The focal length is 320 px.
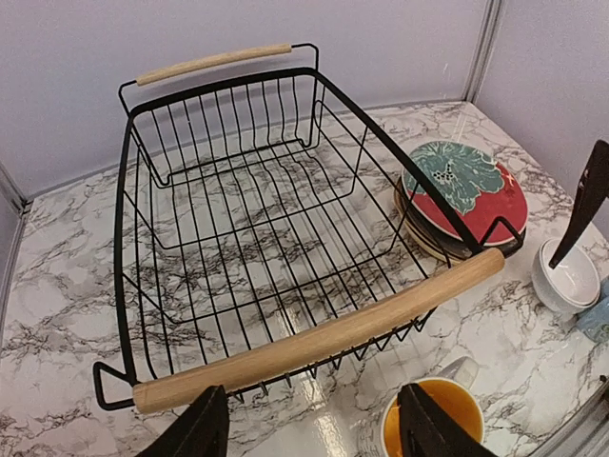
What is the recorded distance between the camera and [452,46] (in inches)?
25.62

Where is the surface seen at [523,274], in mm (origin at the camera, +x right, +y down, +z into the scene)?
(331, 61, 421)

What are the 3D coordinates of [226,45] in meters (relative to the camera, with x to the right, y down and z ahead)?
(-0.153, -0.350, 0.509)

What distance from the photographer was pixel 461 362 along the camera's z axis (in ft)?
0.816

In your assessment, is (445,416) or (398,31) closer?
(445,416)

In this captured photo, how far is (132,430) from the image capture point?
285 mm

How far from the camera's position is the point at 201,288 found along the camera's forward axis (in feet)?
1.337

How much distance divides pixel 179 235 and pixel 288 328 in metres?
0.220

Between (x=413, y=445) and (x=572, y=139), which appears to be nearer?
(x=413, y=445)

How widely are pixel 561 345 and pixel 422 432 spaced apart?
44.4cm

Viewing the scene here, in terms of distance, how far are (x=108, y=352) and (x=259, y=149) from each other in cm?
43.4

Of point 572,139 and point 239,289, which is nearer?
point 239,289

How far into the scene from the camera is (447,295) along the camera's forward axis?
7.28 inches

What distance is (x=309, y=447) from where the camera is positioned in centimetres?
28.9

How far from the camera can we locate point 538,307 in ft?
1.264

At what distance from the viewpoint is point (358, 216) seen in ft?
1.600

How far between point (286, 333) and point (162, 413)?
179 millimetres

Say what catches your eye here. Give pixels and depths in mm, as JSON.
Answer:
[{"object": "red plate", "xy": [461, 186], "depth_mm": 469}]
